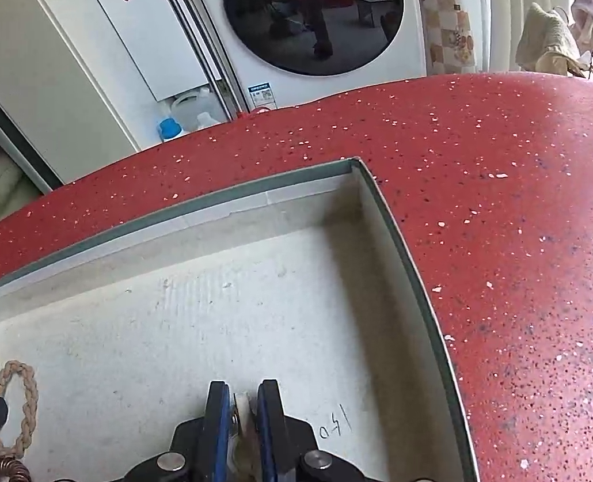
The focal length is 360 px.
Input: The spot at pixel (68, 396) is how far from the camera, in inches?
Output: 5
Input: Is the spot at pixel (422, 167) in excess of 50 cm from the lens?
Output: No.
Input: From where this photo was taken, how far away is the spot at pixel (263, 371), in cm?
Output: 13
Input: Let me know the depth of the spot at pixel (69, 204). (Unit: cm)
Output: 26
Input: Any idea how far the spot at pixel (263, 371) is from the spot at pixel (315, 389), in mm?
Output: 22
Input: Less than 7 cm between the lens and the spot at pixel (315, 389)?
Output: No.
